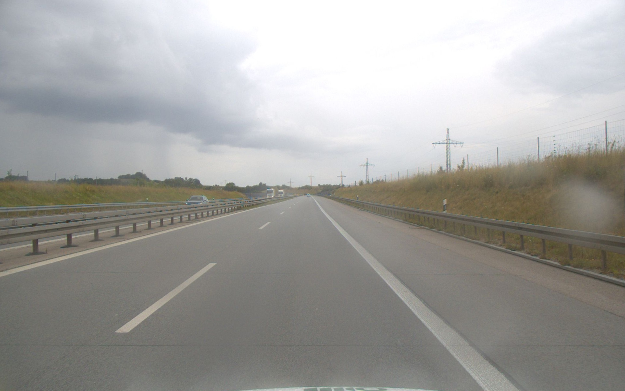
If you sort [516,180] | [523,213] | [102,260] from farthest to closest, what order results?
[516,180] → [523,213] → [102,260]

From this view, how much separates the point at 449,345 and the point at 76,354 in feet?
12.2

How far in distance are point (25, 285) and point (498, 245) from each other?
1237cm

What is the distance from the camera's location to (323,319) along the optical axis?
655cm

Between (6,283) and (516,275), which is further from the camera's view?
(516,275)

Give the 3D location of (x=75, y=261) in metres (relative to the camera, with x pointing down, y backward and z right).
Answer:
(1.50, -12.02, -5.55)

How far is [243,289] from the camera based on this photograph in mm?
8489

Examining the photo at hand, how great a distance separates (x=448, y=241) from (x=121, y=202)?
52.0 metres

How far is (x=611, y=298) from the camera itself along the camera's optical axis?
801 centimetres

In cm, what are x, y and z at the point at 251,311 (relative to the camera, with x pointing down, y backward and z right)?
(151, -695, -88)

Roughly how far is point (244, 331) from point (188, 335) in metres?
0.61

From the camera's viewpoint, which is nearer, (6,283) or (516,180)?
(6,283)

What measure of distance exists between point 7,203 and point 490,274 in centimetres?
4057

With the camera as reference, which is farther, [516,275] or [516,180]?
[516,180]

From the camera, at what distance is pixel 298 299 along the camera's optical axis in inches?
304

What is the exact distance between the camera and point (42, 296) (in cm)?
790

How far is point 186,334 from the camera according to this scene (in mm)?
5803

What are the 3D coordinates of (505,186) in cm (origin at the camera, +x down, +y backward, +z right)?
(-24, -2427, 868)

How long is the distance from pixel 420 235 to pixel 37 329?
52.6 feet

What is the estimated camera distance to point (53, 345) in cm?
530

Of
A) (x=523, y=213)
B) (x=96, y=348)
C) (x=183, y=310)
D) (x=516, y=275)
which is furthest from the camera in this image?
(x=523, y=213)

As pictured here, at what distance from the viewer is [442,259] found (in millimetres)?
12563

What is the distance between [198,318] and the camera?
6.53 metres
